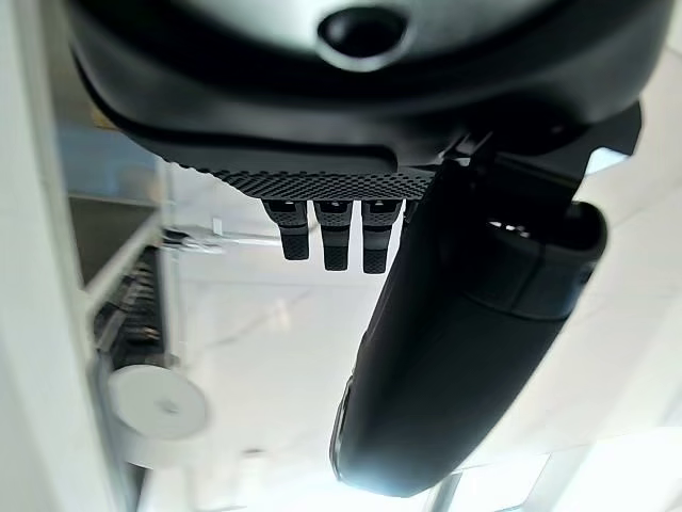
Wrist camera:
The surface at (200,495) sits 99.7 cm from the camera.
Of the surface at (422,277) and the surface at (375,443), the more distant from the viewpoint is the surface at (375,443).
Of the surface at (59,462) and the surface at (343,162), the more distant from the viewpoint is the surface at (59,462).
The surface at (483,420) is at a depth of 7.1 cm.
